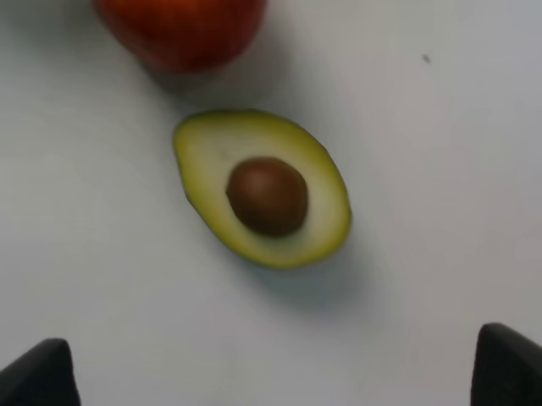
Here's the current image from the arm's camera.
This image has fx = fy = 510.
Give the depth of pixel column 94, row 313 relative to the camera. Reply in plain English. Looks like 26.0 centimetres.
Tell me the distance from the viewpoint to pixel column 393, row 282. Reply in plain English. It's about 27.8 centimetres away.
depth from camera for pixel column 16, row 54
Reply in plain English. I'd estimate 25.6 centimetres.
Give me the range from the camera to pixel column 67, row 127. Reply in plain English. About 25.8 centimetres.
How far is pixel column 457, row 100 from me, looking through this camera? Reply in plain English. It's about 28.2 centimetres away.
